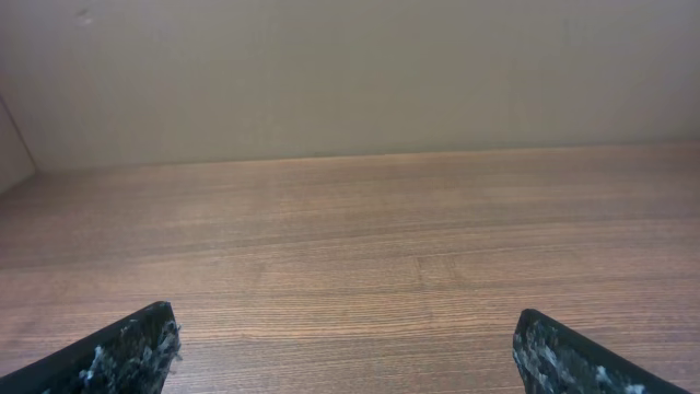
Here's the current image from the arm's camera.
At what distance from the camera does the spot at (143, 269) appear? No need to be exact. Answer: The spot at (143, 269) sits about 383 millimeters away.
At what distance from the camera does the spot at (431, 285) appear? No need to be exact. Answer: The spot at (431, 285) sits about 346 millimeters away.
At what distance from the camera does the spot at (28, 16) appear? No need to be exact. Answer: The spot at (28, 16) sits about 522 millimeters away.
At what distance from the camera does the spot at (399, 93) appear? No need to be exact. Answer: The spot at (399, 93) sits about 587 millimeters away.
At what distance from the camera does the spot at (546, 93) appear? No need to be exact. Answer: The spot at (546, 93) sits about 589 millimeters away.
At what distance from the camera does the spot at (416, 15) appear? No need to be exact. Answer: The spot at (416, 15) sits about 529 millimeters away.
need distance the spot at (431, 285) to the spot at (143, 185)
No need to be exact. Answer: I get 474 millimeters.
